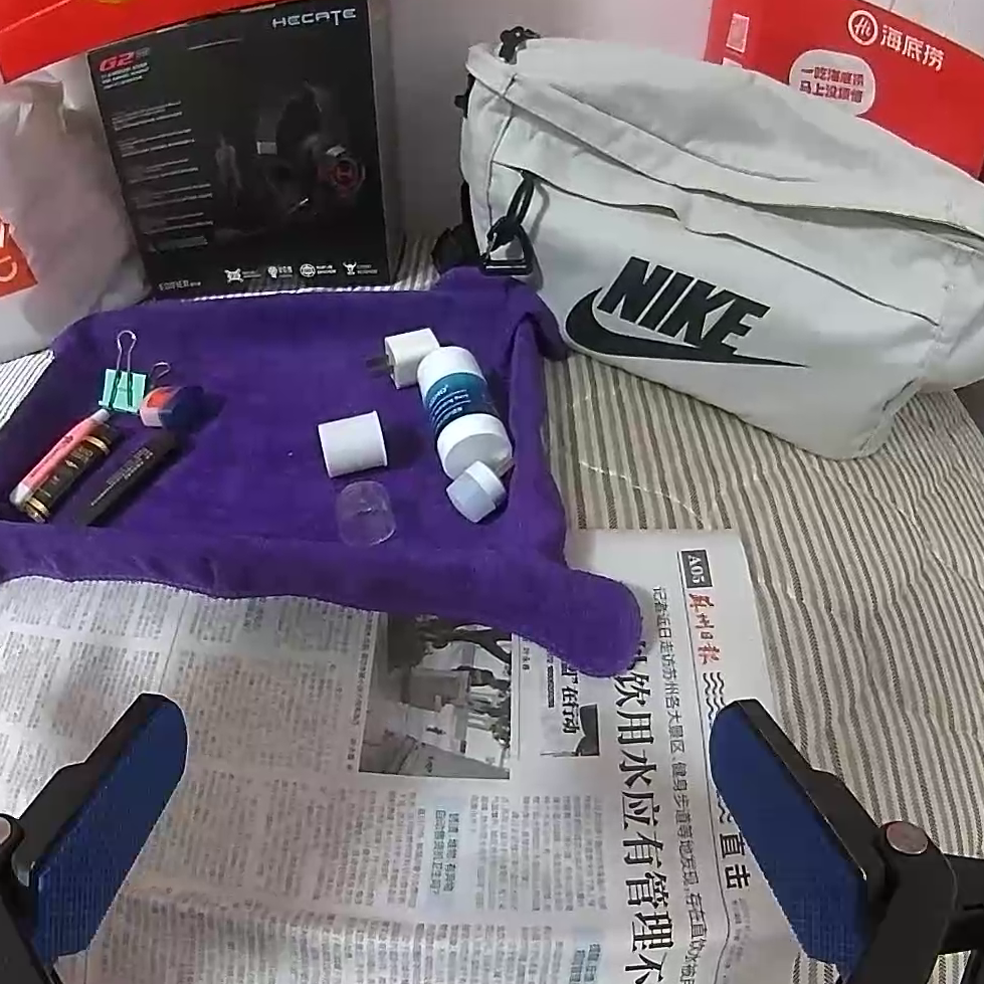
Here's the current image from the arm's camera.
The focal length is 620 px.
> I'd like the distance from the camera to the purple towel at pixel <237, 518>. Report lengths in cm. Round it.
That's 31 cm.
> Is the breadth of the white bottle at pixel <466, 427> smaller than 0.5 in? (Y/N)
N
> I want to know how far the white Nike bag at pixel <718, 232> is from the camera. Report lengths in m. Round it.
I'd say 0.28 m.
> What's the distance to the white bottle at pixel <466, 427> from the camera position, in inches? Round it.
Approximately 12 in.
